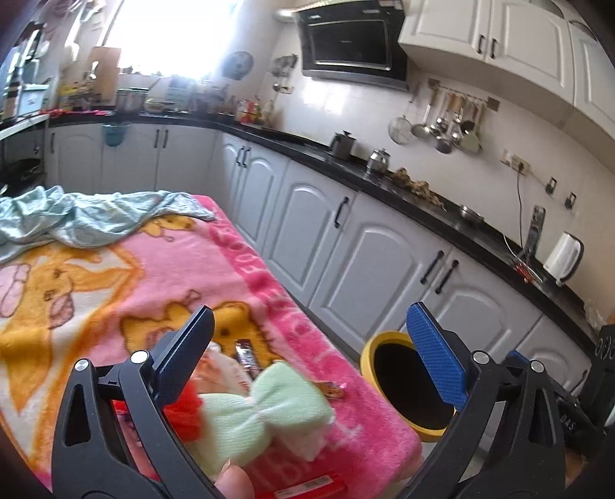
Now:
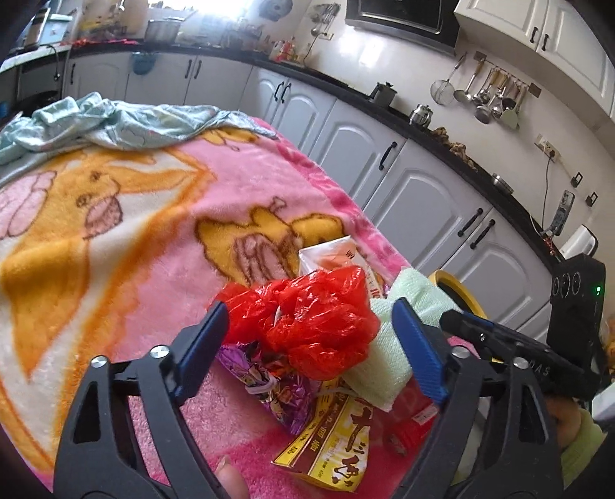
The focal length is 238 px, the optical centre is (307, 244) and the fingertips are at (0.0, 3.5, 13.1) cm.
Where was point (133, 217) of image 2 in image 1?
[80, 314]
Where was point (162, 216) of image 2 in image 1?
[97, 315]
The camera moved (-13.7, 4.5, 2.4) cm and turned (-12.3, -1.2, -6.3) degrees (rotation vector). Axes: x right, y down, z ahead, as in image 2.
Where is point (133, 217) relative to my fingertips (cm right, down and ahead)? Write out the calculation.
Same point in image 1: (80, 314)
Lens distortion: too large to triangulate
Estimated depth: about 19.8 cm
Right of the camera: about -18.2 cm
Down from the camera: about -2.8 cm
Offset = (right, down, depth) - fingertips = (-18.2, -2.8, 19.8) - (0.0, 3.5, 13.1) = (-18.2, -6.3, 6.7) cm
Is that point where the fingertips would close? no
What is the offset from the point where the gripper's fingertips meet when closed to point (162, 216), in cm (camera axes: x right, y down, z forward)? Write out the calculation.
Same point in image 1: (97, 315)
Lens distortion: too large to triangulate
Estimated depth: about 21.0 cm
Right of the camera: about -14.9 cm
Down from the camera: about -2.9 cm
Offset = (right, down, depth) - fingertips = (-14.9, -2.9, 21.0) - (0.0, 3.5, 13.1) = (-14.9, -6.4, 7.9) cm
Is that point where the fingertips would close? no
